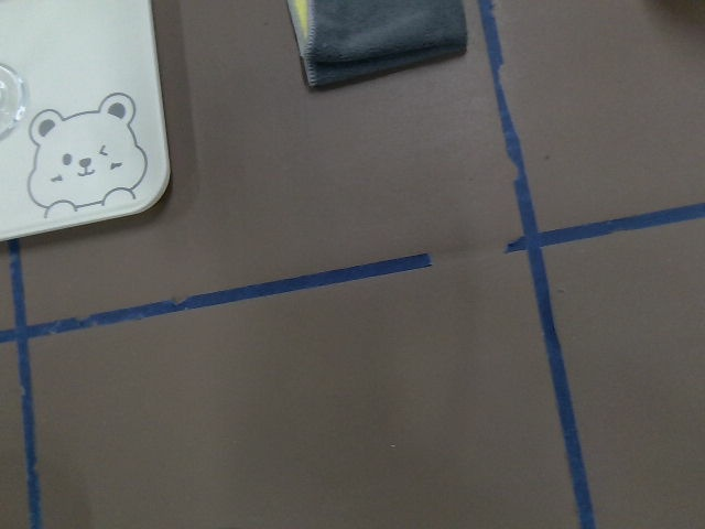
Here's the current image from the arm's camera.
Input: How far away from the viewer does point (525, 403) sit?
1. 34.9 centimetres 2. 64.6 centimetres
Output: 1.
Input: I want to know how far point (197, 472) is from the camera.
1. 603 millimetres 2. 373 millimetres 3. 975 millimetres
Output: 2.
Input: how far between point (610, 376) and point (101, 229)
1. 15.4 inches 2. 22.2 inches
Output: 1.
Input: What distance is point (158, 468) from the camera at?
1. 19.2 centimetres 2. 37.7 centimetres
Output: 2.
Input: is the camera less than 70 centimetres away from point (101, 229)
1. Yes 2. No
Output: 1.
